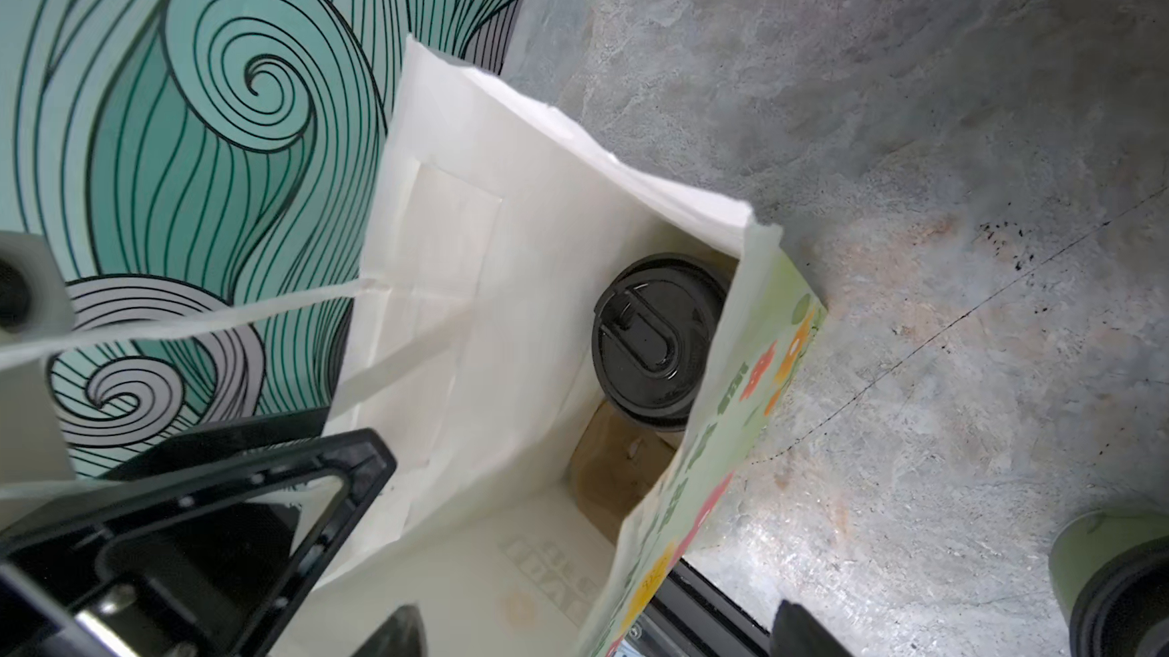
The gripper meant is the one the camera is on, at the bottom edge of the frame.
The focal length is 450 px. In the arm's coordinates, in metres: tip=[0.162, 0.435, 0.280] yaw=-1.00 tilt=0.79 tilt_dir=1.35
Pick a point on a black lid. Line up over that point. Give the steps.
Black lid: at (1123, 639)
Spot straight below the gripper: (814, 469)
Error right in the picture ≈ 0.114 m
Error up in the picture ≈ -0.033 m
Picture right, in the arm's axes = (cos(yaw), sin(yaw)) = (cos(-1.00), sin(-1.00)) = (0.540, -0.841)
Picture up, in the arm's axes = (-sin(yaw), cos(yaw)) = (0.841, 0.540)
Move = error right × picture right + error up × picture up = 0.114 × (0.540, -0.841) + (-0.033) × (0.841, 0.540) = (0.034, -0.114) m
Goal = tip + move = (0.162, 0.435) + (0.034, -0.114) = (0.196, 0.321) m
Distance to move = √(0.034² + (-0.114)²) = 0.119 m
Already lined up (within 0.02 m)? 0.119 ≥ 0.02, so no
